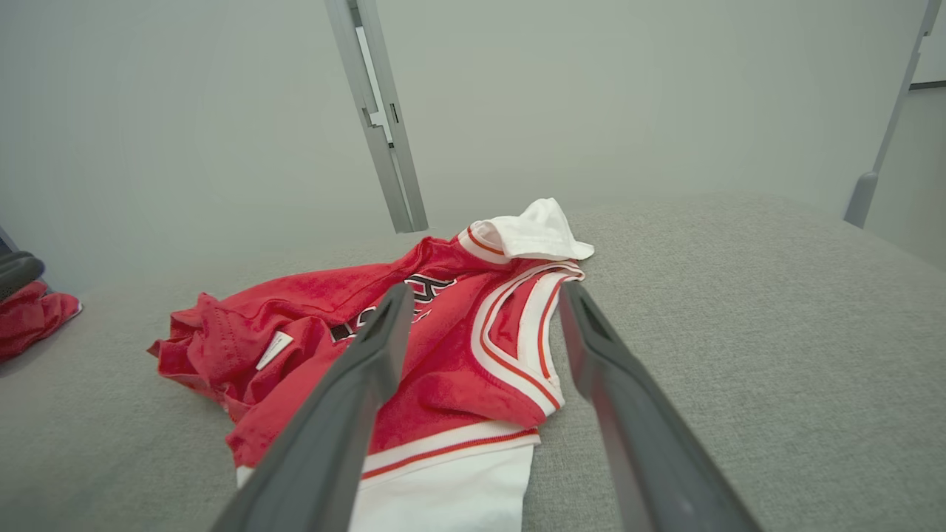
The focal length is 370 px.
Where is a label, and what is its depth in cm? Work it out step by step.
Location: (281, 340)
Edges: (258, 362), (286, 334)
Size in the image = √((286 - 258)² + (362 - 334)²) = 40 px
True size ≈ 2.4 cm
Distance from the camera = focal length · true size / size in the image = 370 · 2.4 / 40 = 22.2 cm
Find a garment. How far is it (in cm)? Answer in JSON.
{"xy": [471, 403], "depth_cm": 21.2}
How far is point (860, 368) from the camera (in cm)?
21.0
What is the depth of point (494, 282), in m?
0.32
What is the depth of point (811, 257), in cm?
30.8
